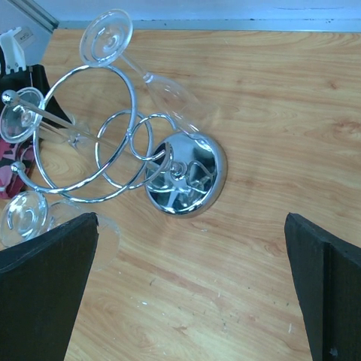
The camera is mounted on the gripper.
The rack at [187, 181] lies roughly 365 mm from the fingertips.
